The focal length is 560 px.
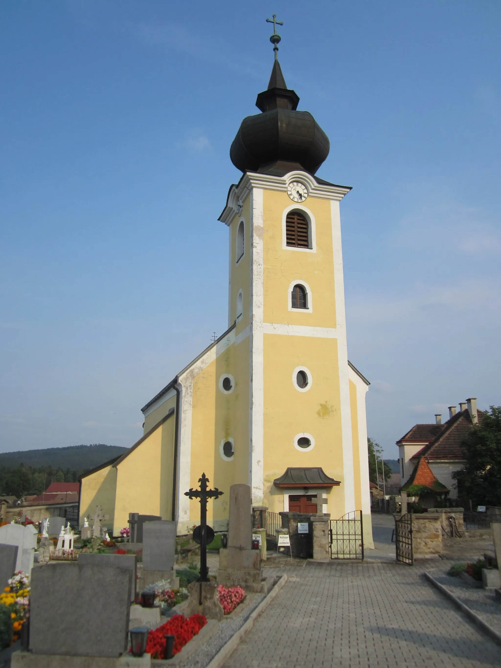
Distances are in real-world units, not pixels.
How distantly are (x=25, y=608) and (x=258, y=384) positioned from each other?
1189 cm

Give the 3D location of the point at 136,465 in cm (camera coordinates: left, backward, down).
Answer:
(400, -1981, 463)

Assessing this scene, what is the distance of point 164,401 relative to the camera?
24.2m

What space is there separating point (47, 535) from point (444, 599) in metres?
11.7

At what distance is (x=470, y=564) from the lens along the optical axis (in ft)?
38.2

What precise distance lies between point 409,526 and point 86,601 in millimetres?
10523

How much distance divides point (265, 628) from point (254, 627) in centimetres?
19

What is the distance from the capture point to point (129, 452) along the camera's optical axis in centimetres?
1970

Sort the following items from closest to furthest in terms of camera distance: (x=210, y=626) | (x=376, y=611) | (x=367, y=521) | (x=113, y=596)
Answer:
(x=113, y=596) < (x=210, y=626) < (x=376, y=611) < (x=367, y=521)

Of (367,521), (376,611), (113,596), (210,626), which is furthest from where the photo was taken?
(367,521)

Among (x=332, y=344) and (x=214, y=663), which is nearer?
(x=214, y=663)

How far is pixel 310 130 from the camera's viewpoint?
21.2 metres

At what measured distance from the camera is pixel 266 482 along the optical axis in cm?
1783

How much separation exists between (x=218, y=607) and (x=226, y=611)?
517 millimetres

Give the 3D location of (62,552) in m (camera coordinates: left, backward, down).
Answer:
(5.09, -15.24, 5.91)

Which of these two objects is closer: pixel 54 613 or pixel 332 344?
pixel 54 613

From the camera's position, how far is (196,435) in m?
19.7

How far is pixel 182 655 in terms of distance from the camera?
655cm

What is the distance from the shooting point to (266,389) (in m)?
18.7

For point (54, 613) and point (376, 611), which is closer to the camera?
point (54, 613)

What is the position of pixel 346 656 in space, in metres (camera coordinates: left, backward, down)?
(-1.18, -6.89, 3.94)

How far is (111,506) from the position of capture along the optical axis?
23.3 metres

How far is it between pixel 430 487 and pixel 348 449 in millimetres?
14332
